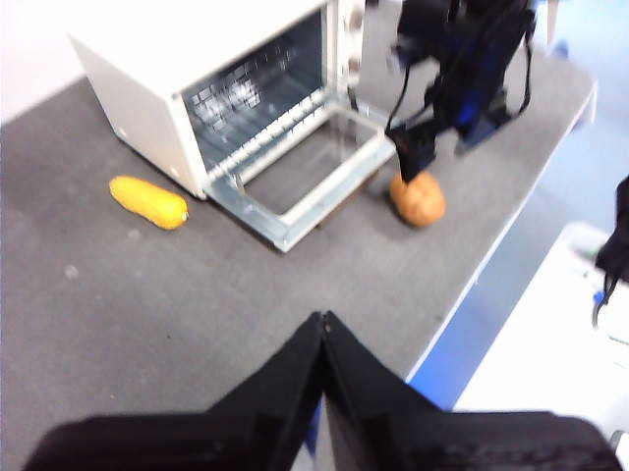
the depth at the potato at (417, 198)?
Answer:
~0.603 m.
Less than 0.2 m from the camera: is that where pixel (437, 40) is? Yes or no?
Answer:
No.
